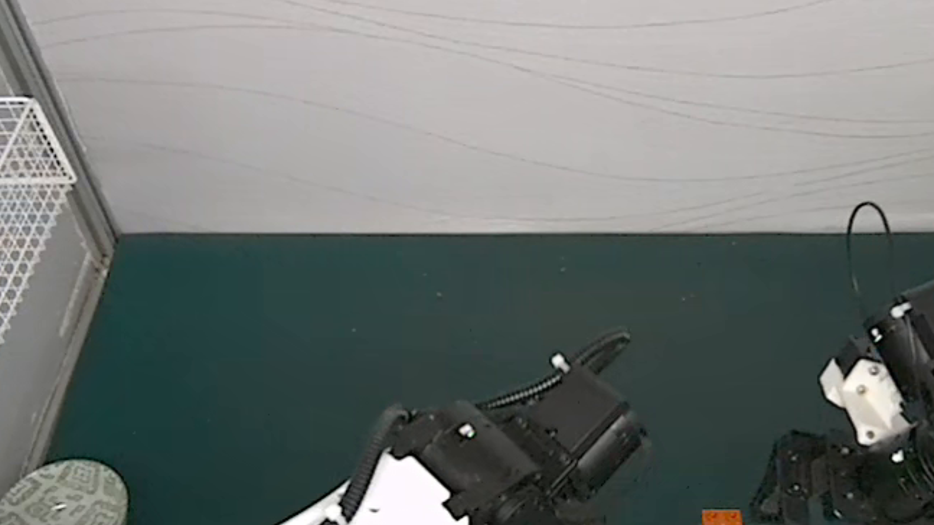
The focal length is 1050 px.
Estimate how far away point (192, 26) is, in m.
1.057
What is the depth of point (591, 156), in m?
1.200
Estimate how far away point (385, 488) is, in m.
0.540
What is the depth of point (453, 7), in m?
1.038
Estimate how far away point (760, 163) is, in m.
1.208
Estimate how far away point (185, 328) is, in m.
1.160
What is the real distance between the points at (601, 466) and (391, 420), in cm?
14.4
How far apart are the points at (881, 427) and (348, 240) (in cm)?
73.0
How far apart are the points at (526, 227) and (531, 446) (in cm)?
67.0
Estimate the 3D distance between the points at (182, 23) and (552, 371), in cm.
63.3
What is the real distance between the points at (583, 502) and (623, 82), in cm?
62.1
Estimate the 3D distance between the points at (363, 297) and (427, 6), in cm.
32.8
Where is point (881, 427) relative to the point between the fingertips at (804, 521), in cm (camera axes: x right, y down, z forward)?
3.7, -7.7, -7.0
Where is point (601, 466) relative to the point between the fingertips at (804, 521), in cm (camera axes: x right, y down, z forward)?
-15.8, -6.1, -15.7
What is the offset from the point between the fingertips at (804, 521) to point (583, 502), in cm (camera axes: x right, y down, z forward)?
-17.0, -3.9, -15.3
